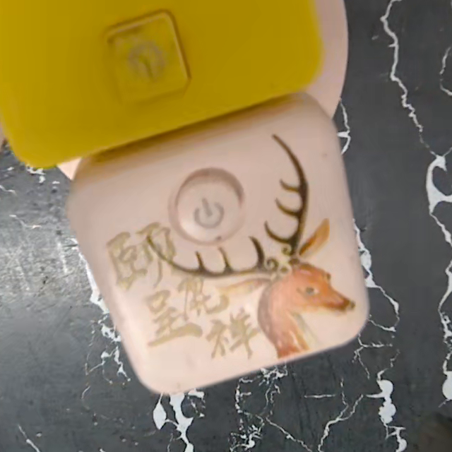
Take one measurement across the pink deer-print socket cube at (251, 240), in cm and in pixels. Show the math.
Actual size: about 5.4 cm
Edge pixels: (99, 288), (351, 210)
Size in the image = sqrt((351 - 99)^2 + (288 - 210)^2) = 264 px
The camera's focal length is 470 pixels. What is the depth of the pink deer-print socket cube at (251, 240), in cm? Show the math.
Depth = focal length * actual size / size in the image = 470 * 5.4 / 264 = 9.6 cm
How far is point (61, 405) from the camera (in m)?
0.233
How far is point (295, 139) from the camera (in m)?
0.090
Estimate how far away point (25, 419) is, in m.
0.236
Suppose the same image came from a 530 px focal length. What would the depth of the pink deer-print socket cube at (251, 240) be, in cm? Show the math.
Depth = focal length * actual size / size in the image = 530 * 5.4 / 264 = 10.8 cm
